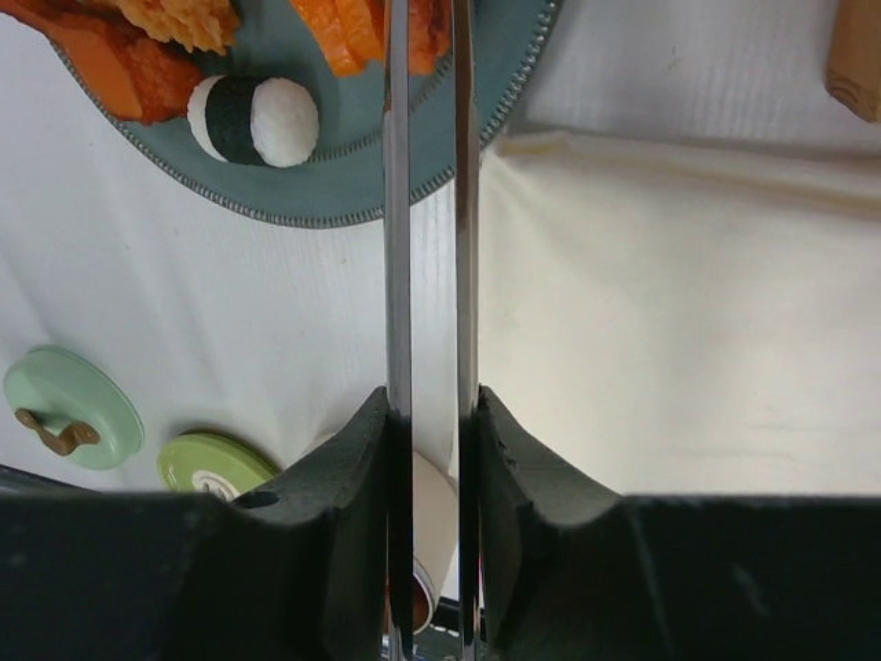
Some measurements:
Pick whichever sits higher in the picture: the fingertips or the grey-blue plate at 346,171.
The grey-blue plate at 346,171

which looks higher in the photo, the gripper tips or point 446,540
The gripper tips

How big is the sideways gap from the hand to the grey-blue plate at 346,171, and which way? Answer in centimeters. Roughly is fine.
Left 4 cm

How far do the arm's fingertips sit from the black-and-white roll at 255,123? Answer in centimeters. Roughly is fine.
12 cm

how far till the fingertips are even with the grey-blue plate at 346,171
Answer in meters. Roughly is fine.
0.11 m

